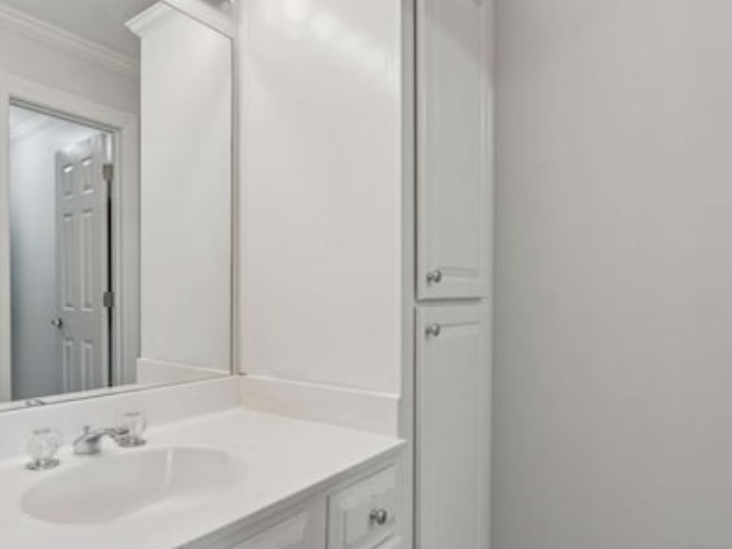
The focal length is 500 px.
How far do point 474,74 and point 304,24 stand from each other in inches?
20.8

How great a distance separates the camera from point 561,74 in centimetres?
167

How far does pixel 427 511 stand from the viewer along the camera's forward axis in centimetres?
125

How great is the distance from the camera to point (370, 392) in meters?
1.20

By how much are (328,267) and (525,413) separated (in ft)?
2.76

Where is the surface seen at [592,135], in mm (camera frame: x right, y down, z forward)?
(629, -389, 1623)

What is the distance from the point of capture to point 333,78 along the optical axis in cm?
130

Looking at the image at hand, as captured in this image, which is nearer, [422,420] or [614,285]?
[422,420]

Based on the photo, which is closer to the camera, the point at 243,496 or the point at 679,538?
the point at 243,496

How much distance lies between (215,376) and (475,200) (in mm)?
925

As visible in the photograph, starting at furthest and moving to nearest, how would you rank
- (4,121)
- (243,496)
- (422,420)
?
(422,420), (4,121), (243,496)

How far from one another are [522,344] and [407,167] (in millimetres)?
771

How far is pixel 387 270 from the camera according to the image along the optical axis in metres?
1.20

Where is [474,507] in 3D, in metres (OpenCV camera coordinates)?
(0.32, 0.71, 1.55)

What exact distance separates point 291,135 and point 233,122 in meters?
0.23

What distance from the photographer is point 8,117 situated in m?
0.98

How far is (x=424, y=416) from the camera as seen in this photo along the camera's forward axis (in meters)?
1.25

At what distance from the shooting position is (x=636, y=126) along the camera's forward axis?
5.15 feet

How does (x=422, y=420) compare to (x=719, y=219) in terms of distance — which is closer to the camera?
(x=422, y=420)

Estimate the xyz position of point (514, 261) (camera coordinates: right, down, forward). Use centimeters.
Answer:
(45, -3, 171)

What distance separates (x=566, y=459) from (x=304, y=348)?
89cm

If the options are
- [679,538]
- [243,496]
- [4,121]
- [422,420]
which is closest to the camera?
[243,496]

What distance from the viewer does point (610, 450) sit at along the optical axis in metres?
1.55
